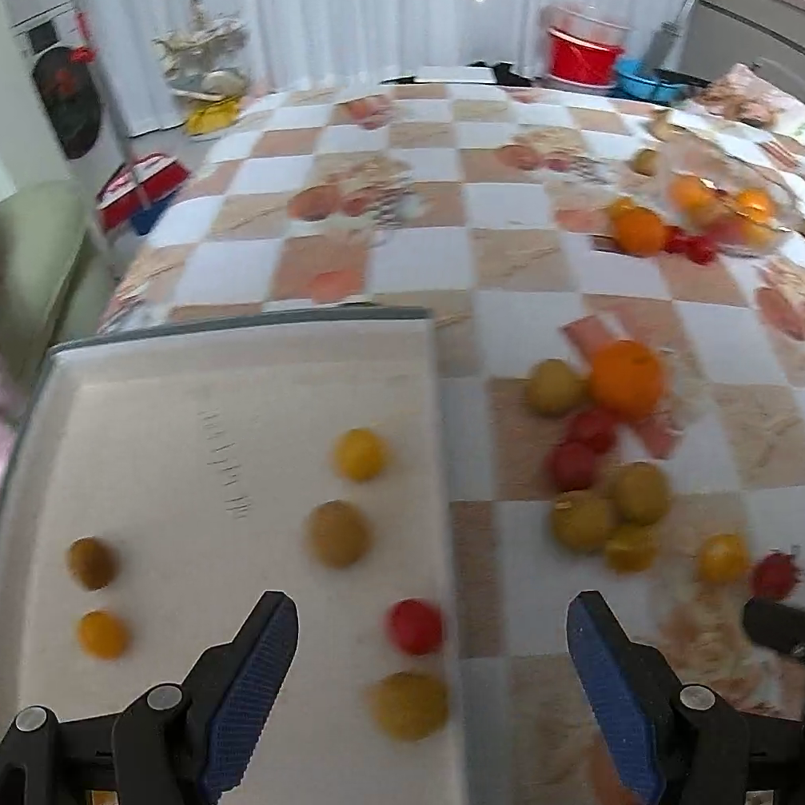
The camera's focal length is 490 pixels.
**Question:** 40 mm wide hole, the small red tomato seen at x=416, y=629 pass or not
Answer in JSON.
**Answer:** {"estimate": true}

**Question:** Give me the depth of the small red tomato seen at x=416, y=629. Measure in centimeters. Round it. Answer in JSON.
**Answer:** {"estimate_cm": 17}

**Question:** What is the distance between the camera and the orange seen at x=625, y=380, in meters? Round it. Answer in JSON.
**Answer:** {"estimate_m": 0.21}

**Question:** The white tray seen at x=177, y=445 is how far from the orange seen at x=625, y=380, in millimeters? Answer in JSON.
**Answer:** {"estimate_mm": 213}

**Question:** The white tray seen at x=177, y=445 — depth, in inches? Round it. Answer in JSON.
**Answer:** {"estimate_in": 8}

